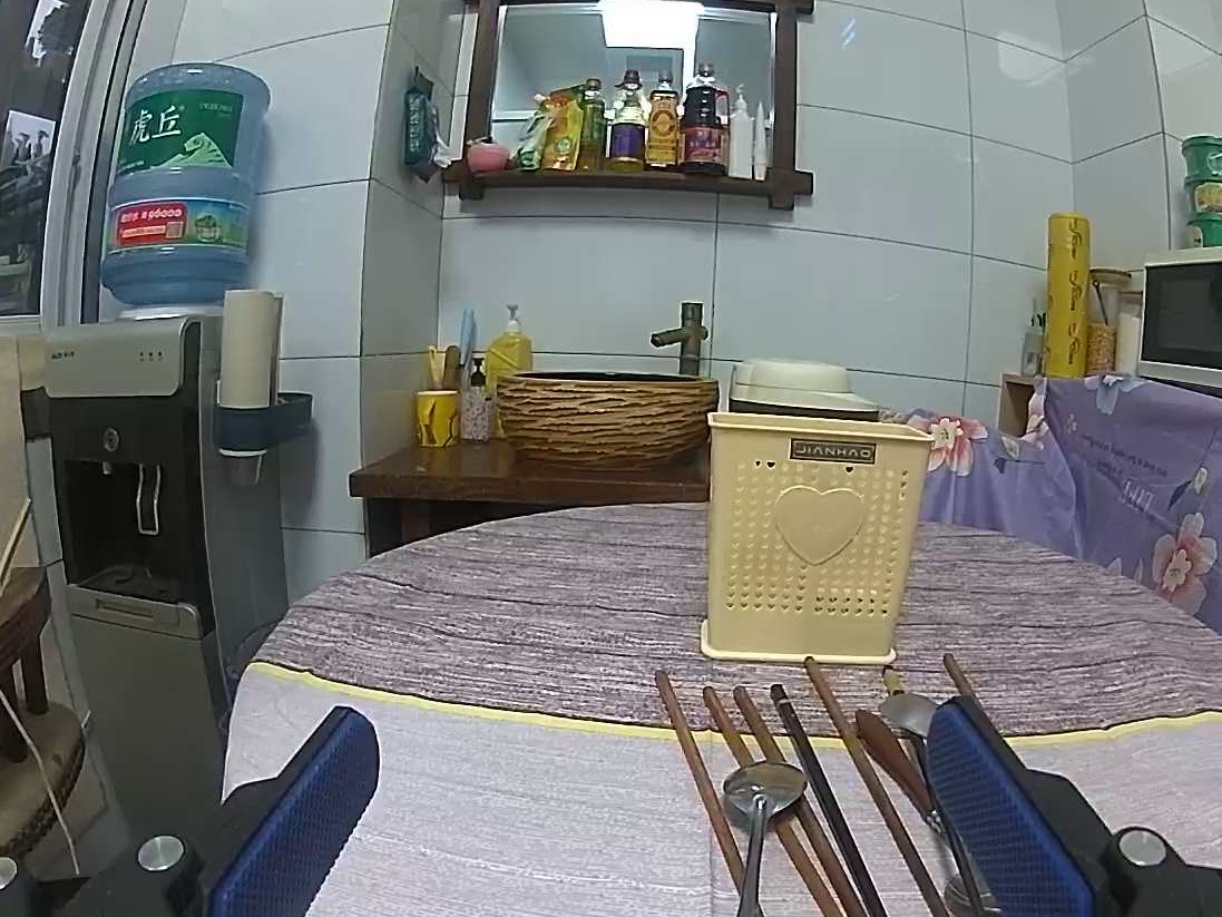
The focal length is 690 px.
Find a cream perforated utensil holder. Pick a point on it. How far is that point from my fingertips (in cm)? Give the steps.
Where the fingertips would meet: pixel (650, 691), depth ~ 13.1 cm
Cream perforated utensil holder: pixel (814, 501), depth ~ 41.3 cm
Ahead = object depth - fingertip depth = 41.3 - 13.1 = 28.2 cm
Right of the fingertips ~ 10.1 cm
Down from the fingertips ~ -4.2 cm
Distance = sqrt(ahead**2 + right**2 + down**2) = sqrt(28.2**2 + 10.1**2 + (-4.2)**2) = 30.2 cm
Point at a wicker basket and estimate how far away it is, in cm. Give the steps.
Pixel: (604, 421)
Edges: (607, 373), (607, 467)
Size in the image = 467 - 373 = 94 px
True size ~ 14.5 cm
Distance from the camera = focal length * true size / size in the image = 690 * 14.5 / 94 = 106.4 cm
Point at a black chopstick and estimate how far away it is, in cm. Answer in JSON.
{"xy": [776, 692], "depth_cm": 39.4}
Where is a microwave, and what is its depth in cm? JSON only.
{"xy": [1210, 305], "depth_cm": 82.4}
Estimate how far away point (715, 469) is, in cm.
41.5
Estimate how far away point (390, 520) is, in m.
1.120
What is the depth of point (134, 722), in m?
0.865
